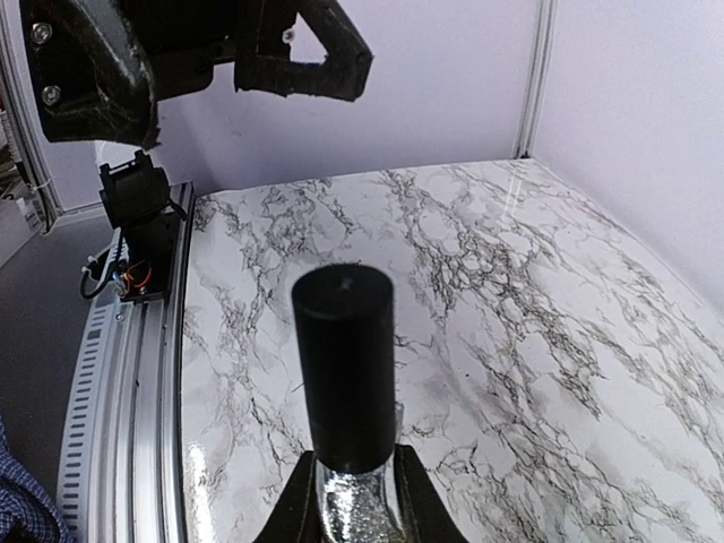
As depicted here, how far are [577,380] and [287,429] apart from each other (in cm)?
29.3

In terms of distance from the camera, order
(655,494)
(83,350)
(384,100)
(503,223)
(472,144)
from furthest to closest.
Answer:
(472,144) > (384,100) > (503,223) > (83,350) > (655,494)

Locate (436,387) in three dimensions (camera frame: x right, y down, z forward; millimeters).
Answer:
(79, 113, 354)

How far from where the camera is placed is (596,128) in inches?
24.42

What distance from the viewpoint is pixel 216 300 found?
0.445m

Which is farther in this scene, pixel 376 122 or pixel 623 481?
pixel 376 122

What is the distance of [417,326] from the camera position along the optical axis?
1.359 ft

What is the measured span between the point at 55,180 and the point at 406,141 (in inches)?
27.71

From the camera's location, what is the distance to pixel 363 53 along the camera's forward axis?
93 millimetres

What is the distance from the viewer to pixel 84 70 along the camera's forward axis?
88 mm

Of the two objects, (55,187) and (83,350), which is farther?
(55,187)

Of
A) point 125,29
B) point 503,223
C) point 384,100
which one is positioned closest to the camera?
point 125,29

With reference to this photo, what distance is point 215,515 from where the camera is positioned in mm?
254

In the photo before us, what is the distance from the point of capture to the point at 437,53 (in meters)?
0.658

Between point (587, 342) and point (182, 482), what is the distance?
0.439 m

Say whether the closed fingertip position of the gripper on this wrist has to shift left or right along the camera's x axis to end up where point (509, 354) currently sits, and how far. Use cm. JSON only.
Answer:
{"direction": "right", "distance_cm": 16.4}

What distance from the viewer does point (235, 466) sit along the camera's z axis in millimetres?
289

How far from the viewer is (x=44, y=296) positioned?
44.3 cm

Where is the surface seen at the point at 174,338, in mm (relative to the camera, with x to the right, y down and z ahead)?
(-197, 78, 399)

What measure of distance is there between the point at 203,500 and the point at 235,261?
0.311m

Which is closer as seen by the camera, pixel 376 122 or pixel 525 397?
pixel 525 397

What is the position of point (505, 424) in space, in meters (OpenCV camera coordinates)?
(0.139, 0.142, 0.319)

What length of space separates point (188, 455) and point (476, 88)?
798 millimetres

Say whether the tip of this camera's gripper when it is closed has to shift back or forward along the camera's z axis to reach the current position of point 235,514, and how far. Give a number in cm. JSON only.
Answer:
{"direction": "forward", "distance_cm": 16.3}

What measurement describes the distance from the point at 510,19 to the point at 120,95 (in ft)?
2.743

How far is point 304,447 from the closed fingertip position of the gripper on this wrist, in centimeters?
24.0

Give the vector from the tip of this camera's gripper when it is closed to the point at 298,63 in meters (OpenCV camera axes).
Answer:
(-0.018, -0.117, 0.019)
